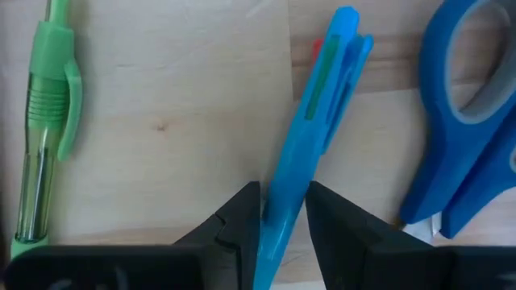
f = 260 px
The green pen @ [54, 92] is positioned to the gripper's left.
